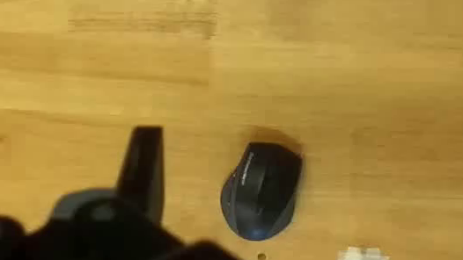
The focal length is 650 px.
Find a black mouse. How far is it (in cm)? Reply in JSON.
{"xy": [257, 194], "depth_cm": 58.9}
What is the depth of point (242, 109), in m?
0.60
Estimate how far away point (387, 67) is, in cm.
57.3
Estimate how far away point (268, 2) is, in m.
0.57
